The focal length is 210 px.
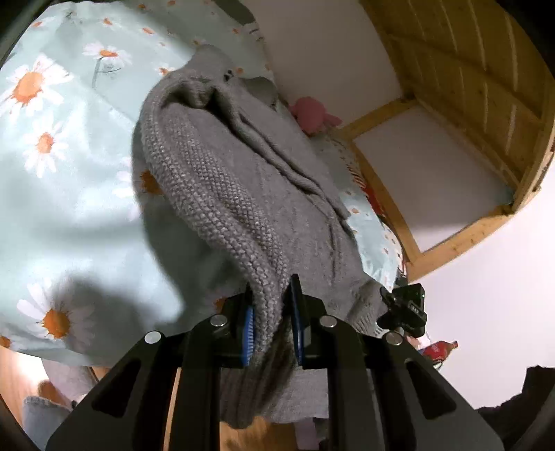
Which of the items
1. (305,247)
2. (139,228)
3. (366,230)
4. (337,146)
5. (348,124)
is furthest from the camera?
(348,124)

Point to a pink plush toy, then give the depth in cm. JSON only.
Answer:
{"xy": [314, 115], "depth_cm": 92.4}

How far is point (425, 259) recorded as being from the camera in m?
0.849

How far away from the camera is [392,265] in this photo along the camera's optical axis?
0.630m

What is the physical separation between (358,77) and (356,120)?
0.353 m

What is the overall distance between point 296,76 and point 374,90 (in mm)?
563

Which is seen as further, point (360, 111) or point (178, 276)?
point (360, 111)

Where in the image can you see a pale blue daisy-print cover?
(62, 173)

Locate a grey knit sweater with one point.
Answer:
(243,180)

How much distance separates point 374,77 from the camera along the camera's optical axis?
3.417 feet

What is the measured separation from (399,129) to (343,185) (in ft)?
2.715

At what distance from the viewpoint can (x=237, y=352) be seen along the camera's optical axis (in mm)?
66

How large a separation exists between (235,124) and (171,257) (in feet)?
0.556

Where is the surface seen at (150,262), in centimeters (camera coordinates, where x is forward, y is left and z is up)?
(11.2, 7.4, -1.9)

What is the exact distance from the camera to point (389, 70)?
98.1 centimetres

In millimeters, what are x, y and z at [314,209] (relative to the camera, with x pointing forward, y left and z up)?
(346, -65, 36)

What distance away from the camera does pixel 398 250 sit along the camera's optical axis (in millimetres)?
734

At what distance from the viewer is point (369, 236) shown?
653 mm

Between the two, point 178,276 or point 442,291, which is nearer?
point 178,276

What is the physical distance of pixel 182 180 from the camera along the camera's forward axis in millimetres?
93
